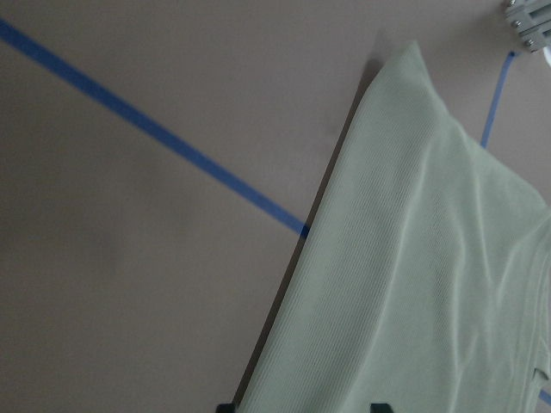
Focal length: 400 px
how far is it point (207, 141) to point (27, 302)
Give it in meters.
About 0.135 m apart.
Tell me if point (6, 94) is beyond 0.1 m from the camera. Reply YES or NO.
YES
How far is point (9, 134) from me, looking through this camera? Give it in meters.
Around 0.203 m.
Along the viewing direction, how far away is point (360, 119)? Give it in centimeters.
The camera is 33.2 cm from point (360, 119).
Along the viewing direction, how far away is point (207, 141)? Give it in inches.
I'd say 10.2 in.
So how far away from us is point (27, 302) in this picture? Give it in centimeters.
Roughly 20.0 cm.
